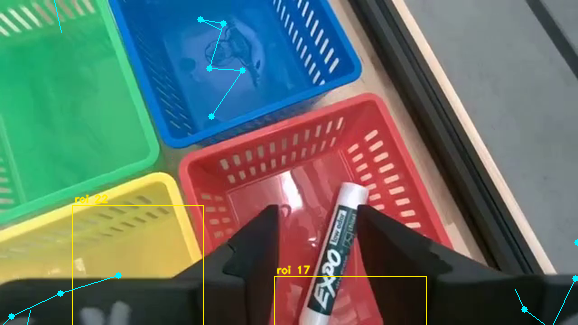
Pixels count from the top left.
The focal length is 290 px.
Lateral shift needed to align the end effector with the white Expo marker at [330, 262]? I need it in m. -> right by 0.014
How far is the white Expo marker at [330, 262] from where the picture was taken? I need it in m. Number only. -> 0.177
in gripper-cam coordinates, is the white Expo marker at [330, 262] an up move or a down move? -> down
